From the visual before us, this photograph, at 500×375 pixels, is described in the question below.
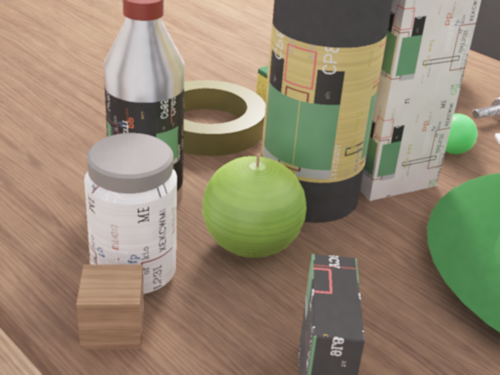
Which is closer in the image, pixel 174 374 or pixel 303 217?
pixel 174 374

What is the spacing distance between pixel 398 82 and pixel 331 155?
0.08 metres

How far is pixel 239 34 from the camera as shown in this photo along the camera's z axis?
95.1 cm

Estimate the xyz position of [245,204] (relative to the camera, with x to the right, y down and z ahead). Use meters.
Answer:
(-0.003, 0.012, 0.534)

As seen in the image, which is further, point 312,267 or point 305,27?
point 305,27

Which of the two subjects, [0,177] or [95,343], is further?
[0,177]

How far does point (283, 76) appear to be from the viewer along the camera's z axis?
566mm

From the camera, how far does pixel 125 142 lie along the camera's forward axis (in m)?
0.51

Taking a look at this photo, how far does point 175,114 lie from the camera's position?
1.898 ft

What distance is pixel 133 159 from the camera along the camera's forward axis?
491 mm

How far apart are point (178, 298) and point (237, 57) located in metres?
0.43

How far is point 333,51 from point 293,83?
0.04 metres

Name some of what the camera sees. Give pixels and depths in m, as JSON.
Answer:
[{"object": "ball", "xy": [461, 134], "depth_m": 0.706}, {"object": "block", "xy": [111, 307], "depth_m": 0.471}]

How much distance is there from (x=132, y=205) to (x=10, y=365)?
1288 mm

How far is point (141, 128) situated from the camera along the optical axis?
22.45 inches

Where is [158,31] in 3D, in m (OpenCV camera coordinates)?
(-0.067, -0.114, 0.550)

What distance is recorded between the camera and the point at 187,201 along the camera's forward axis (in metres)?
0.64

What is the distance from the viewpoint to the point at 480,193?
65.2cm
